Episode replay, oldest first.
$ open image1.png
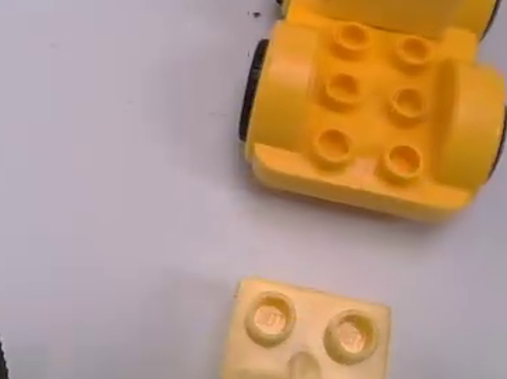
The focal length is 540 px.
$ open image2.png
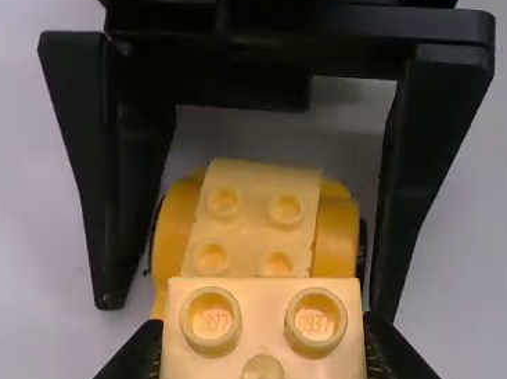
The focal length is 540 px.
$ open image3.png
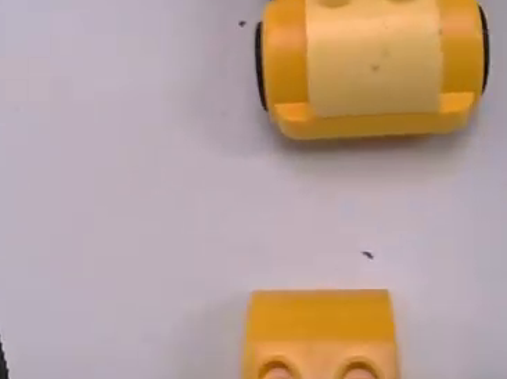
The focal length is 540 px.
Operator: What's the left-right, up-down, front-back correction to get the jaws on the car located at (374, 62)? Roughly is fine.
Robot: 3 centimetres right, 3 centimetres up and 6 centimetres forward to reach the car located at (374, 62).
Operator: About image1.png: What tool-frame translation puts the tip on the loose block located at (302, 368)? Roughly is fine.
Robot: To get to the loose block located at (302, 368): 1 centimetre right, 1 centimetre down and 0 centimetres forward.
